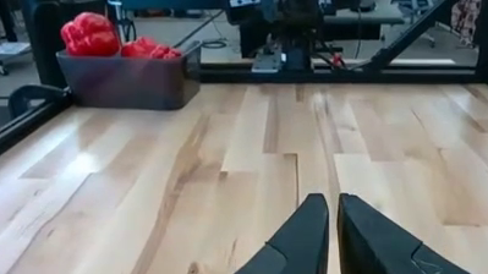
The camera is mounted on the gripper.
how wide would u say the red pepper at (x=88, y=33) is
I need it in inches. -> 3.0in.
